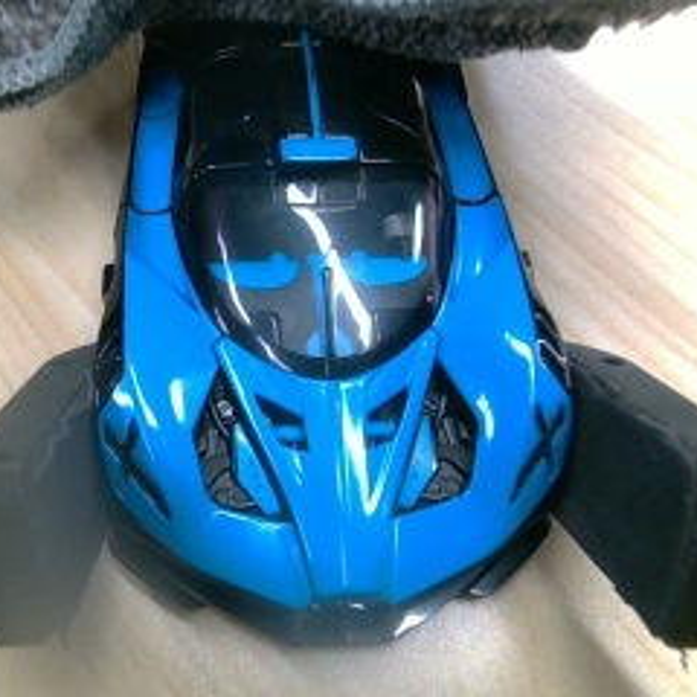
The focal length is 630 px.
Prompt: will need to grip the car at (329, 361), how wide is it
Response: 6.0 cm.

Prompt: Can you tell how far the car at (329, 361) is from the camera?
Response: 7.8 cm.

